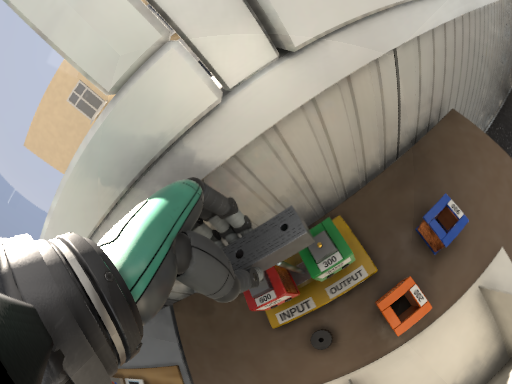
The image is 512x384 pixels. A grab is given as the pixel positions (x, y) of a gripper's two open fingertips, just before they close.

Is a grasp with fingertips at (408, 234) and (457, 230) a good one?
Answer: No

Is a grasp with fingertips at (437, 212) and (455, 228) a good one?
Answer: No

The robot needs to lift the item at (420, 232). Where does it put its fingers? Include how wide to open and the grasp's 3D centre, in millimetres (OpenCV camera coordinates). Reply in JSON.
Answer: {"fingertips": [[419, 213], [463, 236]], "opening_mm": 89, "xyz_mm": [283, 50, 211]}

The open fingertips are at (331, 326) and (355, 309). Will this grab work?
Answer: No

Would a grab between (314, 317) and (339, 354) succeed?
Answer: Yes

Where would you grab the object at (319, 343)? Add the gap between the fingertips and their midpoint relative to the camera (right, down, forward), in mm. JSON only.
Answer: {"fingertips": [[311, 326], [334, 349]], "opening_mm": 57, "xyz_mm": [107, 234, 250]}

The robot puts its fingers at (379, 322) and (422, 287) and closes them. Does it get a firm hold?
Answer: Yes

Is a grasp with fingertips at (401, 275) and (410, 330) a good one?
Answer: Yes

